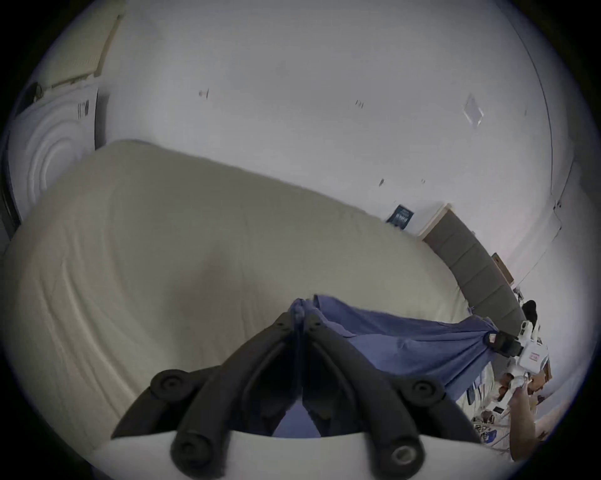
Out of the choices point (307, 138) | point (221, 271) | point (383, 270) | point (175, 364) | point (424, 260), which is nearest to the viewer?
point (175, 364)

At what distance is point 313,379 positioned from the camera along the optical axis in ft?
0.253

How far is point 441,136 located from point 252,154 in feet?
3.371

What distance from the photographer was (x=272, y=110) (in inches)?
23.59

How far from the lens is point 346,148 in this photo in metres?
0.743

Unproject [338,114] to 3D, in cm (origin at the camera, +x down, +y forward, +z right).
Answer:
(-54.7, 63.3, 16.3)

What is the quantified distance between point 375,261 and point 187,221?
2.005ft

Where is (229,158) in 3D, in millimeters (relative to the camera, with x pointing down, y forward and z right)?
(-375, 715, -328)

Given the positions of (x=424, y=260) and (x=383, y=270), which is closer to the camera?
(x=383, y=270)

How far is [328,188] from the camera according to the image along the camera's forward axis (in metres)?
0.877

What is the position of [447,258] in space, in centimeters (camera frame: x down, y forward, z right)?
(11.7, 88.3, 93.9)

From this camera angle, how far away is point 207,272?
0.314 metres

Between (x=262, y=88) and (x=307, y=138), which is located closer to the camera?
(x=262, y=88)

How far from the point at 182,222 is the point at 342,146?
72.1 centimetres

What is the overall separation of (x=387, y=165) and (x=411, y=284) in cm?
60.5

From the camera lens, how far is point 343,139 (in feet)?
2.339

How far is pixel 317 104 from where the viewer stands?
59.7 centimetres

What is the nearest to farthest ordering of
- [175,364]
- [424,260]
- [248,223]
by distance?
[175,364], [248,223], [424,260]

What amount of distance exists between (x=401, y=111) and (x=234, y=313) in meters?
1.006

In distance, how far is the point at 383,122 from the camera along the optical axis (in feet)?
2.144

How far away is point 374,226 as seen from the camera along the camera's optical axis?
2.805 feet

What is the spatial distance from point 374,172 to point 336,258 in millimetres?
588
